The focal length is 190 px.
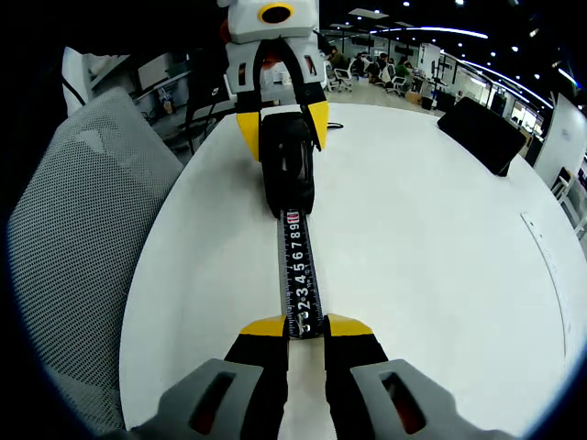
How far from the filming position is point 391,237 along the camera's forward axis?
16.8 cm

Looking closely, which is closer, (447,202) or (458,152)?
(447,202)

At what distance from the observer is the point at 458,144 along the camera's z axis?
1.057 ft

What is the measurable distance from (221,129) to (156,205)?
0.775 feet

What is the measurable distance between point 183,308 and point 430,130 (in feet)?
1.829

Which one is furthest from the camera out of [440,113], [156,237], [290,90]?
[440,113]

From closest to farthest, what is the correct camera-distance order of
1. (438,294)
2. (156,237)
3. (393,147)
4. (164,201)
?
(438,294), (156,237), (164,201), (393,147)

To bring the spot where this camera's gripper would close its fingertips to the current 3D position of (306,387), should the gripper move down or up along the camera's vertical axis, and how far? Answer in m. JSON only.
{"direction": "down", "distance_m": 0.044}

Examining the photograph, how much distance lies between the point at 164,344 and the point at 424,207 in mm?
292

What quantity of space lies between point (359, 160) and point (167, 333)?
296mm

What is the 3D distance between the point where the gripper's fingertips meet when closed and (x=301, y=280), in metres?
0.024

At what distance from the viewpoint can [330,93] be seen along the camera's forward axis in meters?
3.189

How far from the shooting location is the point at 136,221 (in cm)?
18.5

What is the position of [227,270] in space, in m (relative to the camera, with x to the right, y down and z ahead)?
(-0.063, 0.040, 0.153)

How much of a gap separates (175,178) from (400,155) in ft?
1.182

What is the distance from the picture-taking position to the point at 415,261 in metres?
0.150

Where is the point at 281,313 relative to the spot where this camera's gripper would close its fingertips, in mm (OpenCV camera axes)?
(-18, 3, 4)

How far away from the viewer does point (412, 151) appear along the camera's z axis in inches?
10.84

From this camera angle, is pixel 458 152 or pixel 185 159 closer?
pixel 458 152

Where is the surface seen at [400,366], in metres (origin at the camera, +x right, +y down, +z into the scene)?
(0.035, 0.051, 0.049)

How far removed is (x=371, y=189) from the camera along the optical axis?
0.212 metres

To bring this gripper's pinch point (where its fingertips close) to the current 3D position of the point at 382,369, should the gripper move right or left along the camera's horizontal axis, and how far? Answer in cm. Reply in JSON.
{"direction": "right", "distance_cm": 2.4}

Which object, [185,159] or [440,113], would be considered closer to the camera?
[185,159]

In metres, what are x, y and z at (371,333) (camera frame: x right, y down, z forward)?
(0.033, 0.051, 0.077)

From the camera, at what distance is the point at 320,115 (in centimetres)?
16.1

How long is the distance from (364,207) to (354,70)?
5335mm

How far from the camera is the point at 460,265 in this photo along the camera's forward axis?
141 millimetres
